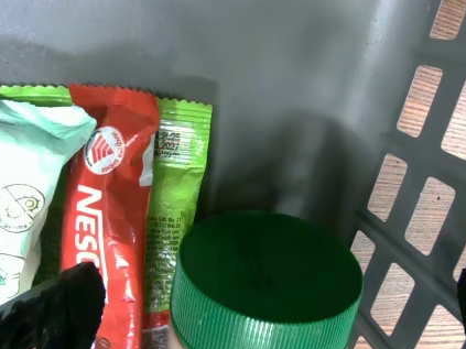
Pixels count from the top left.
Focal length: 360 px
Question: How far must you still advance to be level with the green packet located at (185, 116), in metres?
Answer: 0.053 m.

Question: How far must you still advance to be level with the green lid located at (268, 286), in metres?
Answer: 0.013 m.

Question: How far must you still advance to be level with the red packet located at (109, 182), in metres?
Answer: 0.027 m.

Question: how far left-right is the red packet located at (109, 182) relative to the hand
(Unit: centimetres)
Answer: 5.4 cm left.

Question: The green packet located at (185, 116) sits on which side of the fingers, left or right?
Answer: Left.

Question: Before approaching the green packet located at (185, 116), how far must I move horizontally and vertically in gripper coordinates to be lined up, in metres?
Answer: 0.035 m left; 0.027 m up.

